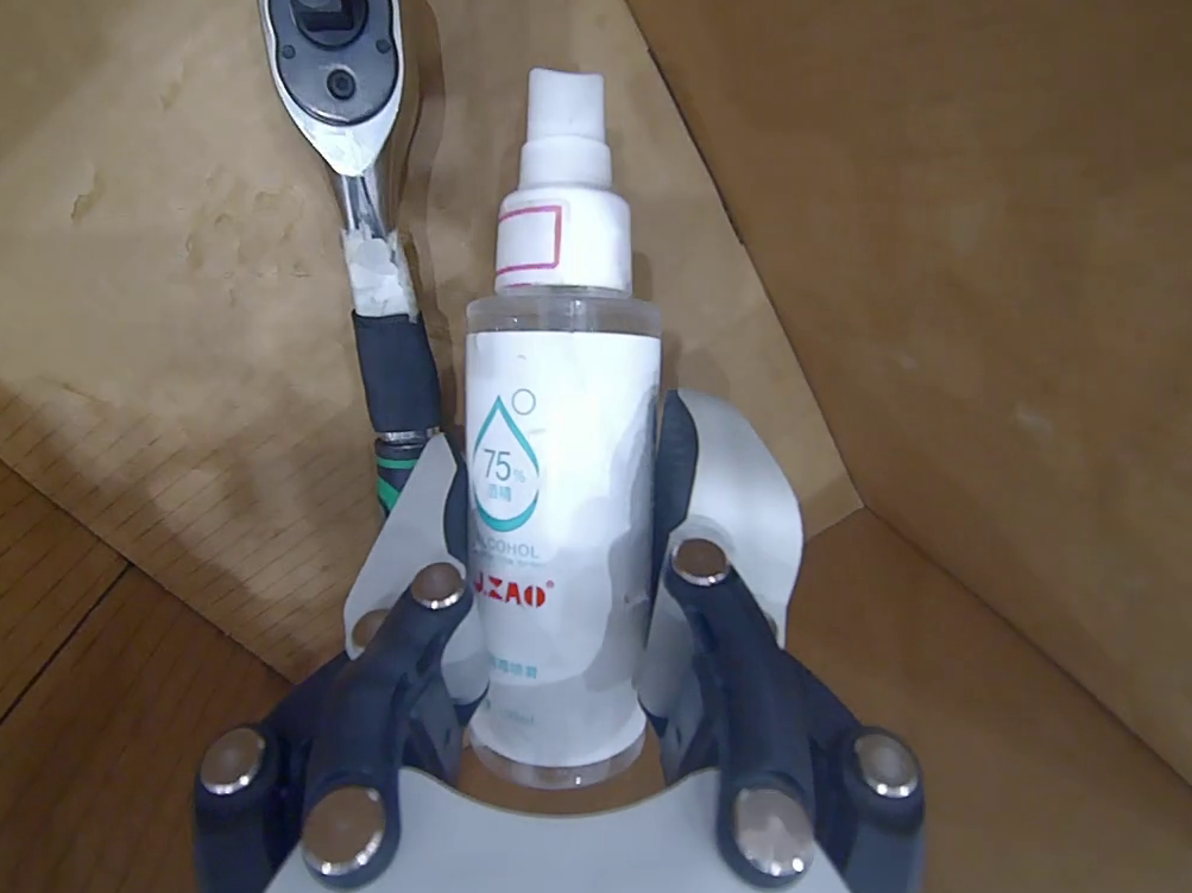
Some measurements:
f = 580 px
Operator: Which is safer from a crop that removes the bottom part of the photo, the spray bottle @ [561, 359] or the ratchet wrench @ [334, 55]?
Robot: the ratchet wrench
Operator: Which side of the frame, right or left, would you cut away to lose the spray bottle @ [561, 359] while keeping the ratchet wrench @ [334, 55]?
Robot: right
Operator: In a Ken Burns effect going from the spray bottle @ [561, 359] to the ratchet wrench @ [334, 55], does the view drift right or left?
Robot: left
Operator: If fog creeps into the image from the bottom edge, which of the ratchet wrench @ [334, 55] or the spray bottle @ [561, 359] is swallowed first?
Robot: the spray bottle
